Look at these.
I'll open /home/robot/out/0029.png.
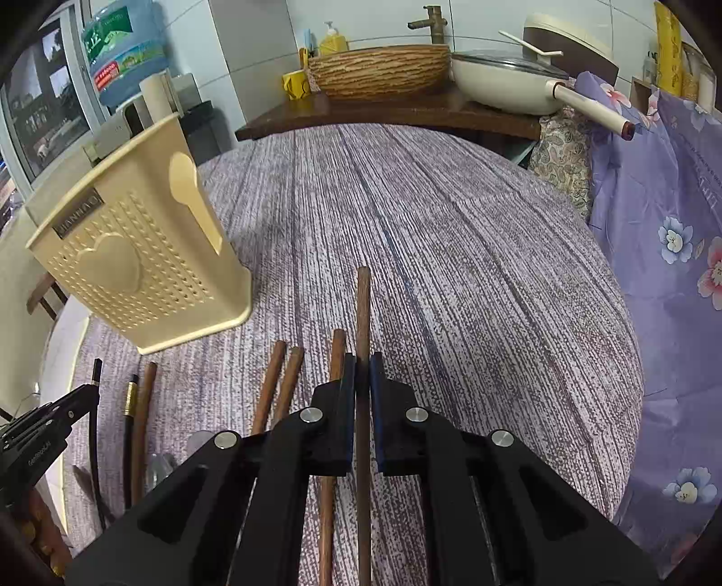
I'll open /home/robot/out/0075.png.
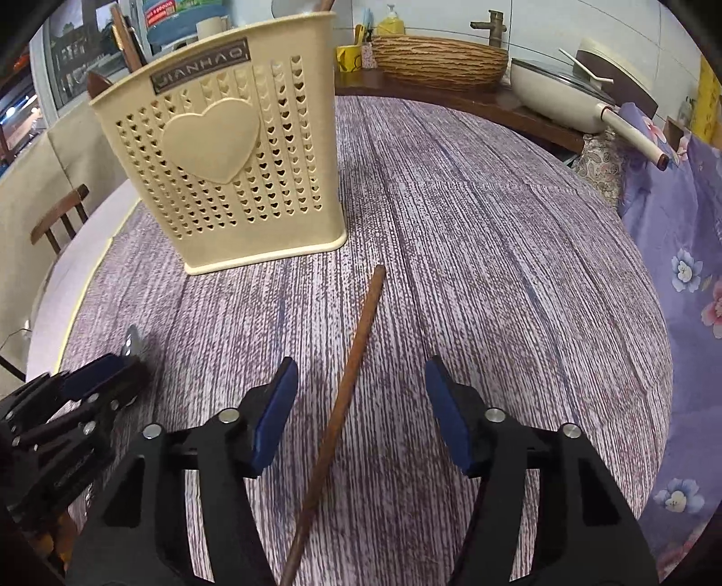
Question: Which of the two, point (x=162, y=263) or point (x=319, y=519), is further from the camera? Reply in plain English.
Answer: Point (x=162, y=263) is further away.

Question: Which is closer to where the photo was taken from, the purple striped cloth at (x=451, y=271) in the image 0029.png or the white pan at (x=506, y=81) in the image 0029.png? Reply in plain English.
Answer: That's the purple striped cloth.

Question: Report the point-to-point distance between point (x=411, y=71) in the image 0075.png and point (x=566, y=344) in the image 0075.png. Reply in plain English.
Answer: ~67.5 cm

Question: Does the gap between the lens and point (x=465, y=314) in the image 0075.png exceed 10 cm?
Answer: Yes.

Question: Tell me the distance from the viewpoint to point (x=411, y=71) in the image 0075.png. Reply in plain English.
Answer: Approximately 51.0 cm.

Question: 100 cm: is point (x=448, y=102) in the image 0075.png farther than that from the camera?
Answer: No.

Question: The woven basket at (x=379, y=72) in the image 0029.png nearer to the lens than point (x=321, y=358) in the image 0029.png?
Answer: No.

